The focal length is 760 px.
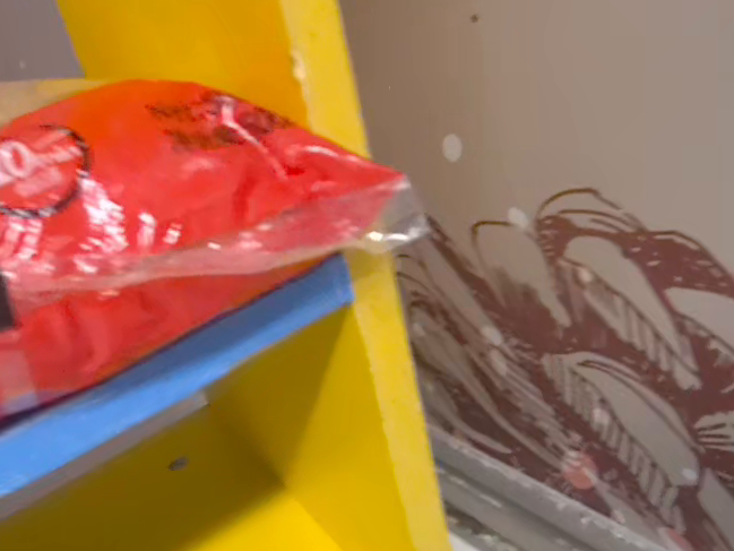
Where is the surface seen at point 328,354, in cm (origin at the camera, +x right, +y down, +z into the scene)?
(-1.2, 2.1, 21.3)

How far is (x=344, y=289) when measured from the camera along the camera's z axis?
0.182 metres

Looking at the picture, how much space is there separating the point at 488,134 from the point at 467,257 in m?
0.058

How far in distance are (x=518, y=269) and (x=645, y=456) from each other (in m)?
0.085

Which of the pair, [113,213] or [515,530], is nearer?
[113,213]

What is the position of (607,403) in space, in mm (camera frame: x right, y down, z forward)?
(93, 50, 319)

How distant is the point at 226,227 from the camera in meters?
0.145

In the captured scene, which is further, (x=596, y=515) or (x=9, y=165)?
(x=596, y=515)

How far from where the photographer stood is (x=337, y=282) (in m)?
0.181

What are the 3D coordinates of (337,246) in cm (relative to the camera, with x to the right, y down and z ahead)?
(-0.7, -0.5, 15.7)

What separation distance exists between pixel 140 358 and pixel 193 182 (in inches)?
1.36

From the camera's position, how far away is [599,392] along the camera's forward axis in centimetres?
31.9

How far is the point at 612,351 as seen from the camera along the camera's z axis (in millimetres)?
304

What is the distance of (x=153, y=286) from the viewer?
0.142m

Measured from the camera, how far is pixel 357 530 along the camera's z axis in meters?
0.254

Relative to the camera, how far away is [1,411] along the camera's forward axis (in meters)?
0.139

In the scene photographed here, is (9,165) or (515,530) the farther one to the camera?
(515,530)

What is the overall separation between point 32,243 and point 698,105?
0.190m

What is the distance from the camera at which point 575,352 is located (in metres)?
0.321

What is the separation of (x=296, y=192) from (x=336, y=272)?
3.2cm

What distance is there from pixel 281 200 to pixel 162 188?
23 millimetres
